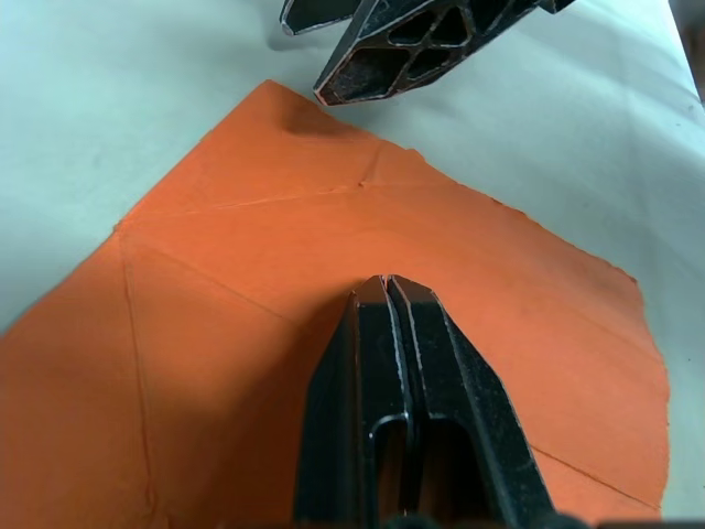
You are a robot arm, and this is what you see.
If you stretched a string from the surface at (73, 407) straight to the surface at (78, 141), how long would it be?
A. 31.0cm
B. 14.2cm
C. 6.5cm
C
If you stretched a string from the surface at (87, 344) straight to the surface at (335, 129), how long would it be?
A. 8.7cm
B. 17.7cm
A
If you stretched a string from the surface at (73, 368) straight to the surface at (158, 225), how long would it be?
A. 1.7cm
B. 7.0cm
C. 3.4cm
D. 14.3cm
C
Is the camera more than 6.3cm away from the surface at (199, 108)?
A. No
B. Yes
B
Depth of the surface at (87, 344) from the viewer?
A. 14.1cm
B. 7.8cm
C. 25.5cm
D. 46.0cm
B
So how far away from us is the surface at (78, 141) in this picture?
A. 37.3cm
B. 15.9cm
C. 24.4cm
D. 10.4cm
D
